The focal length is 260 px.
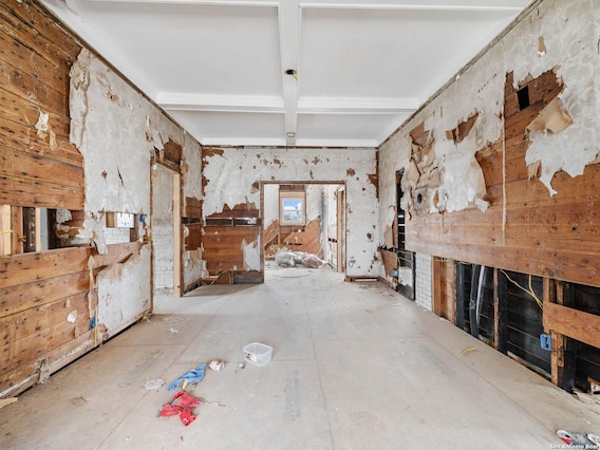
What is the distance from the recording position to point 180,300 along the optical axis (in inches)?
159

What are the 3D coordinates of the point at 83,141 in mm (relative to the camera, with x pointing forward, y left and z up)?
(2242, 1844, 717)

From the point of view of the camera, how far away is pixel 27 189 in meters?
1.79

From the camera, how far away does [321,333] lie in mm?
2726

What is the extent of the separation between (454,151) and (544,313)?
5.65 ft

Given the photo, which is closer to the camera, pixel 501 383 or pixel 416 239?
pixel 501 383

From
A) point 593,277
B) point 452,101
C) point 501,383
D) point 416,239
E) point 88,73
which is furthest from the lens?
point 416,239

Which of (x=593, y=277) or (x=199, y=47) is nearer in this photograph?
(x=593, y=277)

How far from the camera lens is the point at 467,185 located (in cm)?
258

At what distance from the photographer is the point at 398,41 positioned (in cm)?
245

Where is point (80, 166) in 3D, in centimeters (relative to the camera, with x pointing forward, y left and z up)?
(221, 185, 49)

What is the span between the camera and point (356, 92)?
3.42 m

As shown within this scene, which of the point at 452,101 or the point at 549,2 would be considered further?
the point at 452,101

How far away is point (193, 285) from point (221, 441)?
12.4 feet

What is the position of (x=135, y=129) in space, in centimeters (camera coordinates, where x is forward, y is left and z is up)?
(299, 188, 109)

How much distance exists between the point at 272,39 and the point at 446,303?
3424 millimetres

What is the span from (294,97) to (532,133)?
8.13ft

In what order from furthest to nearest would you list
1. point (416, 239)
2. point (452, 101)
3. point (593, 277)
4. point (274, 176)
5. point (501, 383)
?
point (274, 176) → point (416, 239) → point (452, 101) → point (501, 383) → point (593, 277)

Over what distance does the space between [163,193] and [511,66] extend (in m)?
4.89

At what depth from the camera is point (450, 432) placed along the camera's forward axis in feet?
4.58

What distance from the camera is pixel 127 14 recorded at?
2.13 m

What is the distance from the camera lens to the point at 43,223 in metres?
2.07

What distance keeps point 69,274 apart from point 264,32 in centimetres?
262
